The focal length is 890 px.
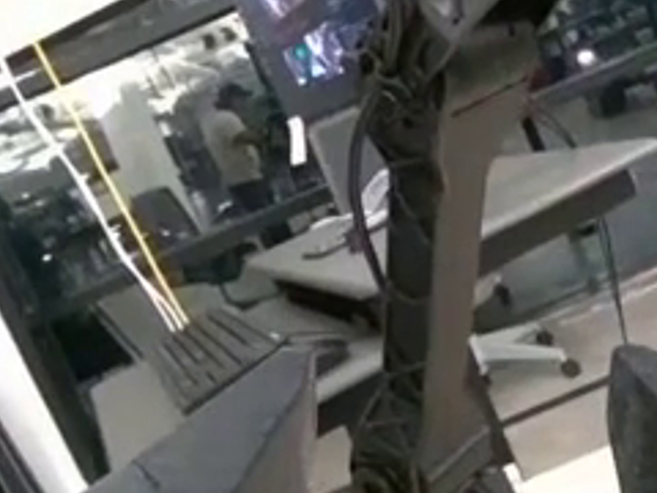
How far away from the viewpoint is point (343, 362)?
1036 millimetres

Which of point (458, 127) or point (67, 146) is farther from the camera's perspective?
point (67, 146)

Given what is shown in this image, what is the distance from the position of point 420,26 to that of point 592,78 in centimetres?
335.2

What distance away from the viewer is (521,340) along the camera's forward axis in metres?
3.298

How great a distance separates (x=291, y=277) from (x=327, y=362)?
0.244 meters

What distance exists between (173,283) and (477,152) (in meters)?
3.295

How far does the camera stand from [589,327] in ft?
10.906

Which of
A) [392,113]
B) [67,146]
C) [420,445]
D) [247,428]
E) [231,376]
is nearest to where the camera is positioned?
[247,428]

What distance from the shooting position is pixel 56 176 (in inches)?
143.02

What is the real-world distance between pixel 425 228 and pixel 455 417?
136 millimetres

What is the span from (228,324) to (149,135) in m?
2.383

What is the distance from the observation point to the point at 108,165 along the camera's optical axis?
3.614 m

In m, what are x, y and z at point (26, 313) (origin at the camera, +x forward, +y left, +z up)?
(3.653, 1.205, -0.268)

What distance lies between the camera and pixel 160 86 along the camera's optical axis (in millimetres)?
3551

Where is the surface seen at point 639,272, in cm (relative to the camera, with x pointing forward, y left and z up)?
(369.5, -132.9, -11.1)

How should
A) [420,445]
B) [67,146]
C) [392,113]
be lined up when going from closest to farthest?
[392,113] < [420,445] < [67,146]

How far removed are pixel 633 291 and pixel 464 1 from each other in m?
3.400

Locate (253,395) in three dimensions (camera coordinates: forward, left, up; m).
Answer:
(0.091, 0.007, -0.015)

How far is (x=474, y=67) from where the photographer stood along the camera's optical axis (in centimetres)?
38.3

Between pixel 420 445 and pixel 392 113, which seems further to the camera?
pixel 420 445

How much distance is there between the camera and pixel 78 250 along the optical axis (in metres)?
3.680

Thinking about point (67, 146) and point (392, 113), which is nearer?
point (392, 113)

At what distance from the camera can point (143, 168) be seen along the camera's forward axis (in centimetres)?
361.5
